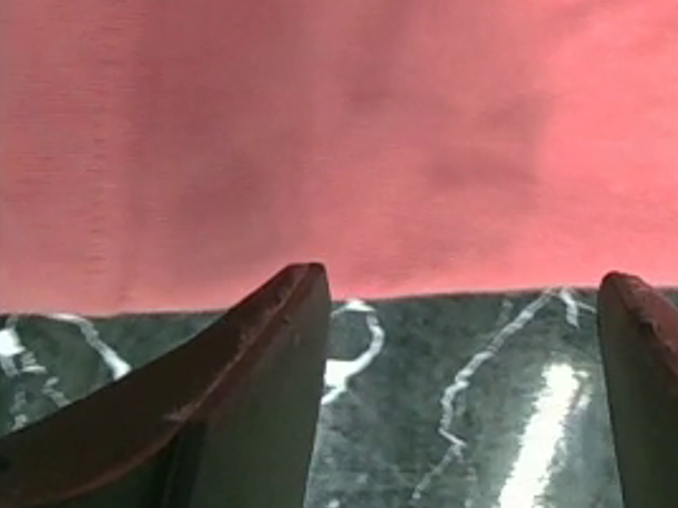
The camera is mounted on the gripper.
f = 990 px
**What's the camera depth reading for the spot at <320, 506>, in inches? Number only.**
8.8

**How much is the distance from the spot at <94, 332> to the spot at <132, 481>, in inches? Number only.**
4.6

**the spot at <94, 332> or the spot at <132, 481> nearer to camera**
spot at <132, 481>

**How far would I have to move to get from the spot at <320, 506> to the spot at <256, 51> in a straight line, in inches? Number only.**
4.3

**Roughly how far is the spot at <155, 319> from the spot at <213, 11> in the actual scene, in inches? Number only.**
2.4

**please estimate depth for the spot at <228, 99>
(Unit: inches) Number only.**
6.4

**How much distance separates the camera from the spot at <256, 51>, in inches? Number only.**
6.3

